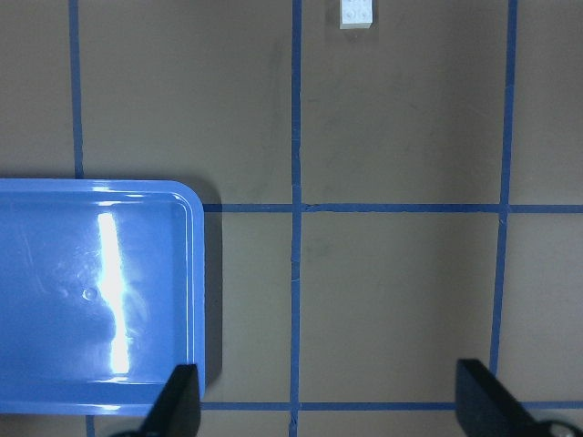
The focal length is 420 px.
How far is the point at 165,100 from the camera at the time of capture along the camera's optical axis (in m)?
0.470

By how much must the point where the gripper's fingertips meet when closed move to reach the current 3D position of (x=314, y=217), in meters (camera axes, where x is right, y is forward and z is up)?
(0.013, 0.325, 0.059)

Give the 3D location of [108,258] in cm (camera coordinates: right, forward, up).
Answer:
(-21.2, 48.7, -4.6)

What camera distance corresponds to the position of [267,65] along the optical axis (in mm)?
467

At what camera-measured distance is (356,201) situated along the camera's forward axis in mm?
484

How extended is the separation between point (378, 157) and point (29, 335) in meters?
0.456

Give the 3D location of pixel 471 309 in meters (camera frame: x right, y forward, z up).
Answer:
(0.209, 0.499, -0.108)

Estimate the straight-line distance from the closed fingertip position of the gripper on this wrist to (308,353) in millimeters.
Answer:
357

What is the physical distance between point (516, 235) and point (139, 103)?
17.84 inches

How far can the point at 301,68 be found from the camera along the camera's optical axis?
46.8 centimetres

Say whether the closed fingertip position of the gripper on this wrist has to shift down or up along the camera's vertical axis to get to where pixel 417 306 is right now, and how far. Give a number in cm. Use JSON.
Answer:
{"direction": "down", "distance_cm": 4.5}

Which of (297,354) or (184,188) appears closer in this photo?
(184,188)

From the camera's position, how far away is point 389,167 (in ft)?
1.574

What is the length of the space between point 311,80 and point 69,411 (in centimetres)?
46.2

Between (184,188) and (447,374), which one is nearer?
(184,188)

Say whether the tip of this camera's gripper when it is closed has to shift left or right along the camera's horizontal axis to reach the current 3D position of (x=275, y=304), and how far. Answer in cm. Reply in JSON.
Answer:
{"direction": "left", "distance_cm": 3.3}

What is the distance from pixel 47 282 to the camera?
0.489 meters

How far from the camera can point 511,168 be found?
481mm

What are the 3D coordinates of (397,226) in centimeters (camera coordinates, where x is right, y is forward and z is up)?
(12.0, 48.7, -0.9)

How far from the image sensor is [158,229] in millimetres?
484

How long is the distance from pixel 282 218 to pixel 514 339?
31.0 centimetres

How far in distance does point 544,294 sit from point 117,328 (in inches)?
19.81

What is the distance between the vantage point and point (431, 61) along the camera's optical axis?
46.8 centimetres

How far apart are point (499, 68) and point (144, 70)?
0.393 meters
